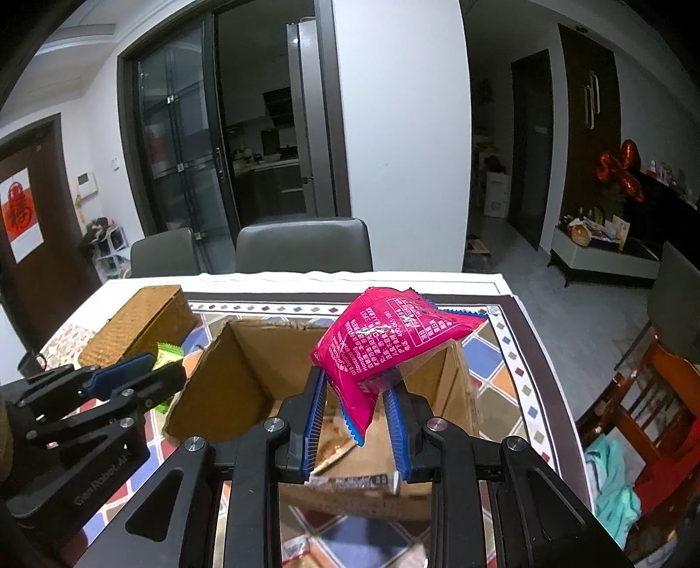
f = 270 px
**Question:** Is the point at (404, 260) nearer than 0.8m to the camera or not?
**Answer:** No.

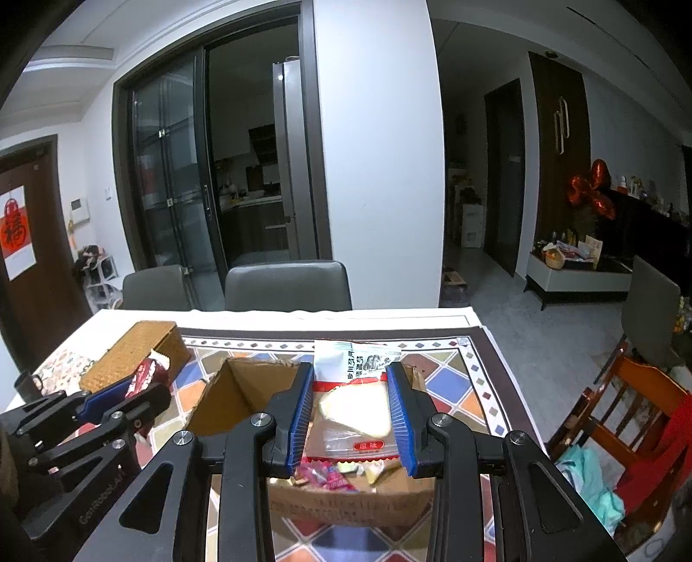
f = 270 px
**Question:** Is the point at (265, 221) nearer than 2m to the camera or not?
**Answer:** No.

